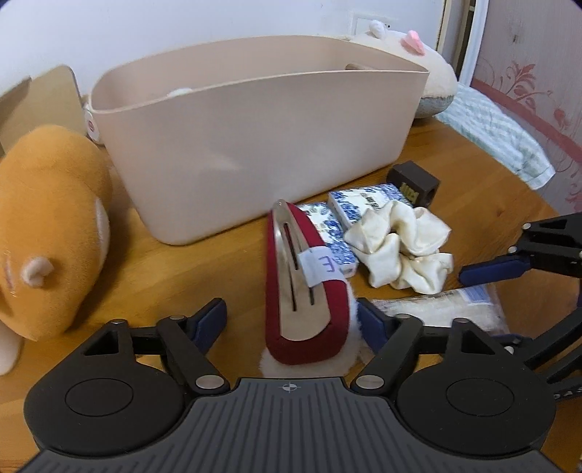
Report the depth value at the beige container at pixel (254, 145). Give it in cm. approx. 15.3 cm
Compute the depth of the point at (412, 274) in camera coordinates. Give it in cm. approx. 16.0 cm
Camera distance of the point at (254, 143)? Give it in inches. approx. 6.0 in
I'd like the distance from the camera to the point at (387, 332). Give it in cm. approx. 10.4 cm
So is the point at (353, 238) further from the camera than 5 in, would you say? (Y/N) Y
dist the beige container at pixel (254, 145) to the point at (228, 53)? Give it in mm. approx. 208 mm
